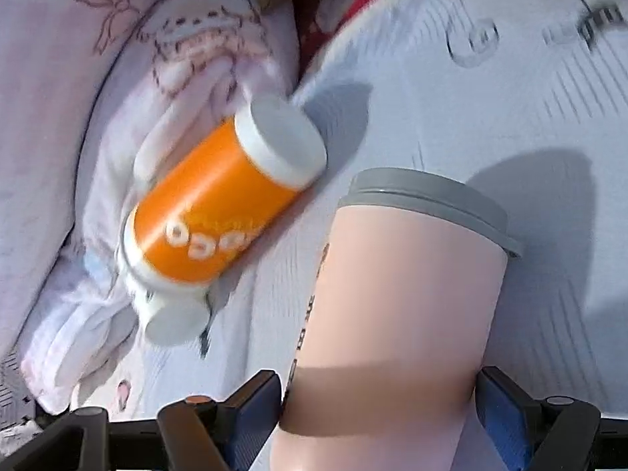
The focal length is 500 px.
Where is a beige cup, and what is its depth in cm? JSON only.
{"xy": [411, 275], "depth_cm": 12.3}
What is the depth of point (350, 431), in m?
0.122
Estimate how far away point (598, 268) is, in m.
0.153
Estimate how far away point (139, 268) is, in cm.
29.8
